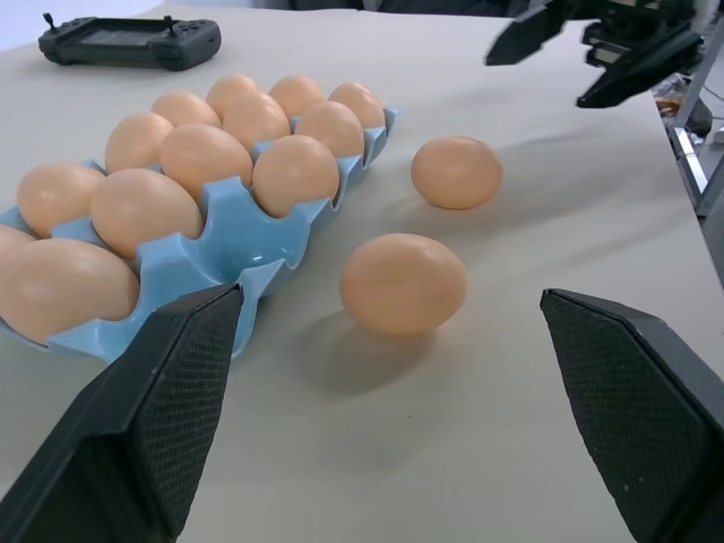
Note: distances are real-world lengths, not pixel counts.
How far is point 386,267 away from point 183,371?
0.11 metres

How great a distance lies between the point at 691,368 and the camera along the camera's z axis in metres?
0.06

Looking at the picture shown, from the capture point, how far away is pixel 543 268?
0.23 meters

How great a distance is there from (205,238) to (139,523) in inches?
5.74

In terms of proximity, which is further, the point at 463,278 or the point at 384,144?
the point at 384,144

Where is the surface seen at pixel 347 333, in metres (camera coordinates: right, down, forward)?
(-0.006, 0.026, 0.194)

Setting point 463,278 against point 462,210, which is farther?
point 462,210

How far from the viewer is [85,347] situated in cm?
15.3

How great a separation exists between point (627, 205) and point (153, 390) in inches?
11.13

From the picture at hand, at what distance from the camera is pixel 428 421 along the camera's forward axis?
0.527ft

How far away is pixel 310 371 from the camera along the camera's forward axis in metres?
0.18

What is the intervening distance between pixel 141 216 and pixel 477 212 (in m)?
0.18

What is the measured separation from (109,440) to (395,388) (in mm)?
127

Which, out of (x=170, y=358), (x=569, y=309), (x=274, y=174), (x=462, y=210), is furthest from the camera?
(x=462, y=210)

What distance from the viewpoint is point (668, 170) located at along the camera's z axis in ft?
0.96

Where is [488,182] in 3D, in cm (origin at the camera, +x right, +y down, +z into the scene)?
(6.9, -5.0, 24.5)

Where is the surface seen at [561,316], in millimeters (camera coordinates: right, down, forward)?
(42, 9, 93)

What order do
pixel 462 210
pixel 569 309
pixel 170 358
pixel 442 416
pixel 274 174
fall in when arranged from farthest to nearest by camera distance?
1. pixel 462 210
2. pixel 274 174
3. pixel 442 416
4. pixel 569 309
5. pixel 170 358

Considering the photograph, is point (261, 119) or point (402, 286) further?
point (261, 119)

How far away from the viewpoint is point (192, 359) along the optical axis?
72 mm

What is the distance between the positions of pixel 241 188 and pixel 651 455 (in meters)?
0.18

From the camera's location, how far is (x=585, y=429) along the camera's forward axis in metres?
0.08

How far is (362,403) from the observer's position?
0.551 feet
